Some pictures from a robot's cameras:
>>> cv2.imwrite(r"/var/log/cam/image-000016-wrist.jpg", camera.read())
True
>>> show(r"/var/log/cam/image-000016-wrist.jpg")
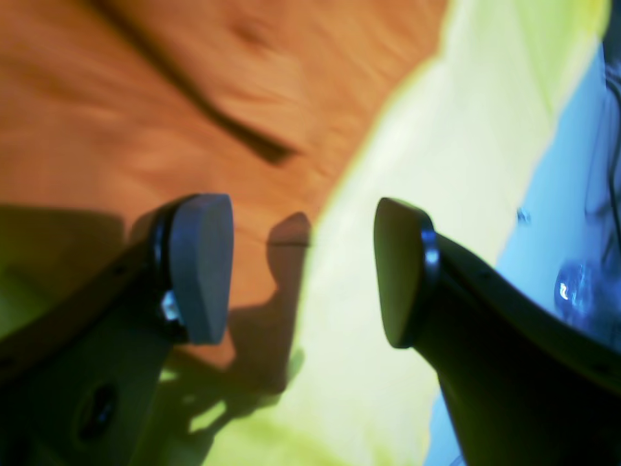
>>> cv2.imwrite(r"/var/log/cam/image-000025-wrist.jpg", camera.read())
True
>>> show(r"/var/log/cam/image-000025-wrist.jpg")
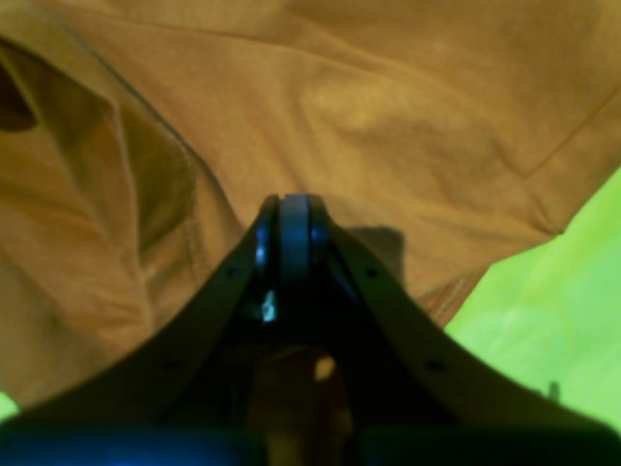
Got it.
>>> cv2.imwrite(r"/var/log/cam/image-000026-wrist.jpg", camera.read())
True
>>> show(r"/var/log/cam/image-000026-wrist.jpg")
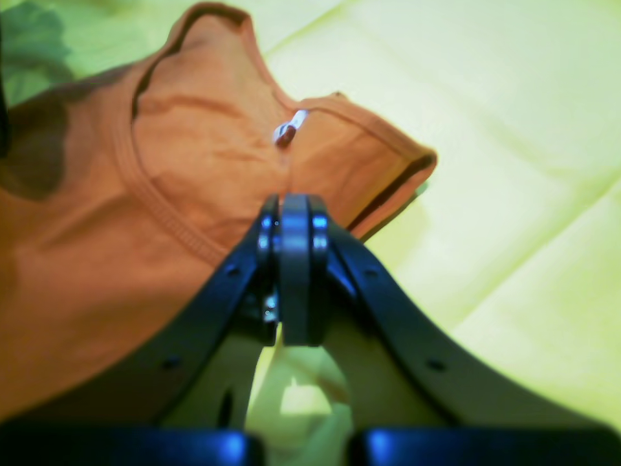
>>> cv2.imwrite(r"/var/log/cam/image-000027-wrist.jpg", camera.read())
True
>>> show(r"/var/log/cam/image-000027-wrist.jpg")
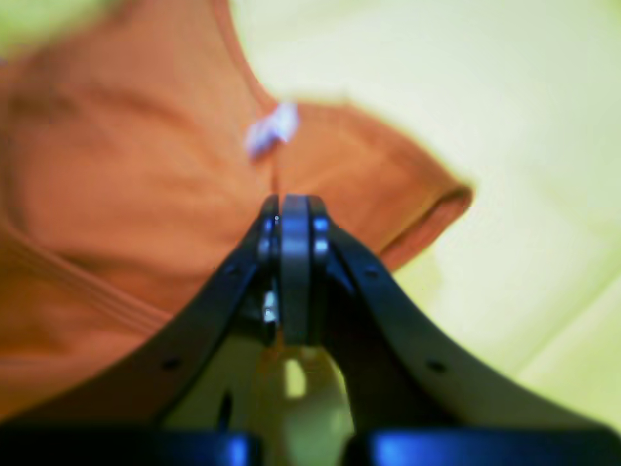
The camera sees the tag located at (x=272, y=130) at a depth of 7.3 in.
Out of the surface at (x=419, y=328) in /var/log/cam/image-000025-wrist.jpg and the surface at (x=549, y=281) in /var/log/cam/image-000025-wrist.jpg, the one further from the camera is the surface at (x=549, y=281) in /var/log/cam/image-000025-wrist.jpg.
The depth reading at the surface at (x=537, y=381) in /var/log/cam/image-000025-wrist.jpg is 5.4 in.
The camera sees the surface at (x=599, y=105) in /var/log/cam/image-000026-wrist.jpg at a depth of 9.6 in.
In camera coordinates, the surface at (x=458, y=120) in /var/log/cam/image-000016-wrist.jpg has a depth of 9.4 in.
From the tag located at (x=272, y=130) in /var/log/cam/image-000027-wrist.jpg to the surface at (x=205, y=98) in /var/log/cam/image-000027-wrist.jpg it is 1.6 in.
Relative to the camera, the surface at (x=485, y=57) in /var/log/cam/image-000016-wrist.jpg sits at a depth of 9.8 in.
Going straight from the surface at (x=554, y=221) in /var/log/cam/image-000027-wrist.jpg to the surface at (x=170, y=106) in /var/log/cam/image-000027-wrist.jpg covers 8.2 in.
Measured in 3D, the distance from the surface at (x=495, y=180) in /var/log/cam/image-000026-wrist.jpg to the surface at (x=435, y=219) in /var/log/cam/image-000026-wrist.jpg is 1.9 in.
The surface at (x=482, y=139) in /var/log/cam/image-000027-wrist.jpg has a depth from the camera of 8.1 in.
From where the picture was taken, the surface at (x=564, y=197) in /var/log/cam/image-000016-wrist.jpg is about 16.6 in away.
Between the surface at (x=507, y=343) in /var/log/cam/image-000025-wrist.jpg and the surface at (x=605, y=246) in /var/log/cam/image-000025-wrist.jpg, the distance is 2.0 in.
